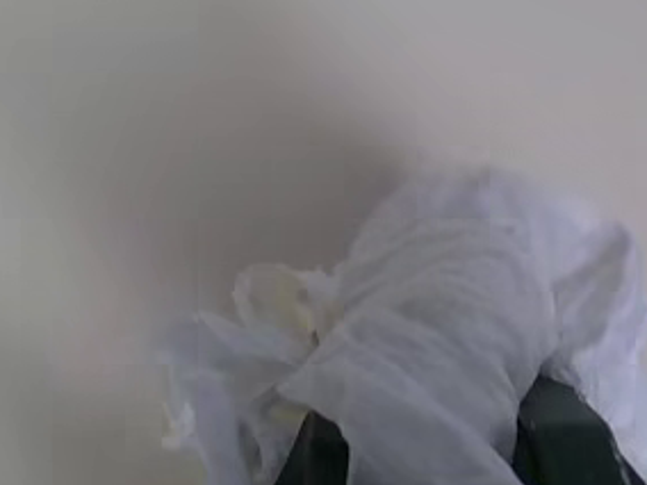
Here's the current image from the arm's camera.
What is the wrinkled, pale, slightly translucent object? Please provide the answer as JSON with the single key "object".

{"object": "crumpled white tissue or thin cloth"}

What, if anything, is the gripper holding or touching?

The gripper appears to be holding a crumpled piece of thin white material.

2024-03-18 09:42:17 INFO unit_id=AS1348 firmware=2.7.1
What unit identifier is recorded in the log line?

AS1348

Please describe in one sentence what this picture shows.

The picture shows a crumpled, thin white material, resembling tissue or cloth, in front of a plain pale surface, with dark gripper fingers partly visible at the bottom edge.

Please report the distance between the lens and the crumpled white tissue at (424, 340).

~7.4 cm

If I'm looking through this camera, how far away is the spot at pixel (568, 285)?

~10.2 cm

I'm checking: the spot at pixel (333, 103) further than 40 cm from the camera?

no

